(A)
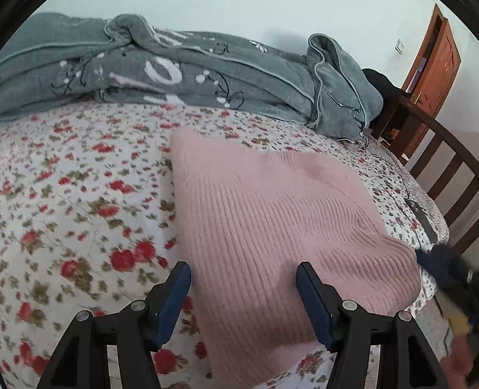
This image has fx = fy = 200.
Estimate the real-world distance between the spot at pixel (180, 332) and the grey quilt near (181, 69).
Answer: ~49.5 cm
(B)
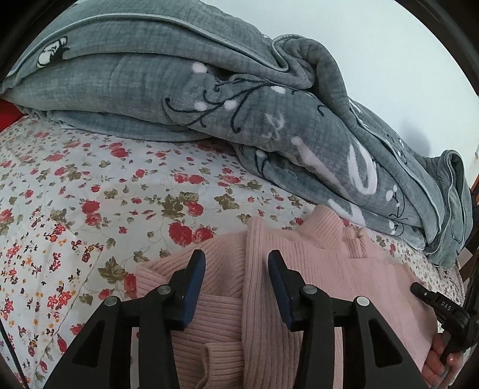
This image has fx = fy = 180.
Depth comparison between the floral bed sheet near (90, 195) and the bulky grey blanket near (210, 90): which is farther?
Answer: the bulky grey blanket
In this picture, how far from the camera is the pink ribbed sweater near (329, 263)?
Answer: ~15.4 cm
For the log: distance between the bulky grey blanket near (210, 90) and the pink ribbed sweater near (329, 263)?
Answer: ~22.7 cm
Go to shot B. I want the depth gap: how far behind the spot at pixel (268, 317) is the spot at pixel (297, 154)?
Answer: ~12.5 cm
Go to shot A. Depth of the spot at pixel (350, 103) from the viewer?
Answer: ~54.9 cm
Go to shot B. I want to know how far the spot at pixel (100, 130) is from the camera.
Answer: ~20.4 cm
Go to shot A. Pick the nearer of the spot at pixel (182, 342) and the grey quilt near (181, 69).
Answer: the spot at pixel (182, 342)
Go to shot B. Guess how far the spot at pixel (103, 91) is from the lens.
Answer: ~15.3 cm
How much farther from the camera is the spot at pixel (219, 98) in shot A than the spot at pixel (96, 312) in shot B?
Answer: 41.9 cm
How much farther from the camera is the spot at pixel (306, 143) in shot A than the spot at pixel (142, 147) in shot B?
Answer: 27.8 cm
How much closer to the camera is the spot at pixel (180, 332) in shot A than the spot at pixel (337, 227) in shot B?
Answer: 7.0 cm
